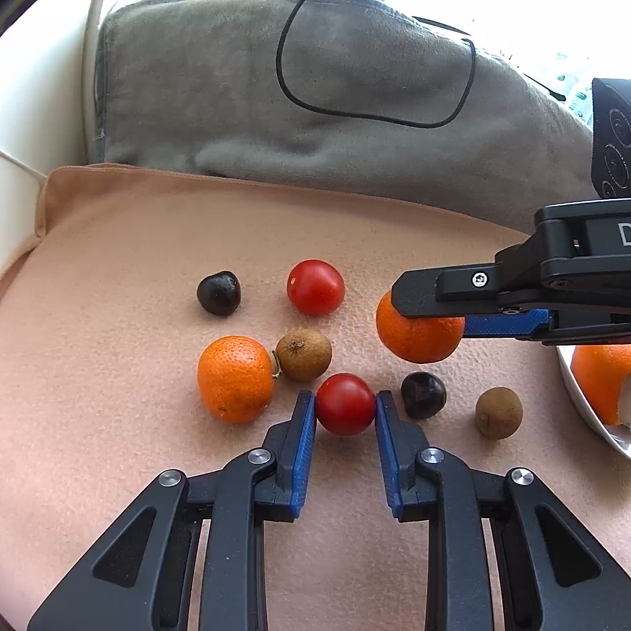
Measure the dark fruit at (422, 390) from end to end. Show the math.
True size ≈ 2.4 cm
Edges: (418, 371), (429, 417)
Apparent size = sqrt((429 - 418)^2 + (417 - 371)^2) = 47 px
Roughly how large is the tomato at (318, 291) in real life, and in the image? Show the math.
True size ≈ 3.3 cm
Edges: (294, 267), (336, 309)
Apparent size = sqrt((336 - 294)^2 + (309 - 267)^2) = 59 px
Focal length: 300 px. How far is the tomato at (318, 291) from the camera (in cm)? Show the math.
Distance = focal length * true size / apparent size = 300 * 3.3 / 59 = 16.8 cm
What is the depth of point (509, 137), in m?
0.208
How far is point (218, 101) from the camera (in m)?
0.186
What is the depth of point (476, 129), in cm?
20.8
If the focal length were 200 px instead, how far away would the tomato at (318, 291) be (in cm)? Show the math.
Distance = focal length * true size / apparent size = 200 * 3.3 / 59 = 11.2 cm
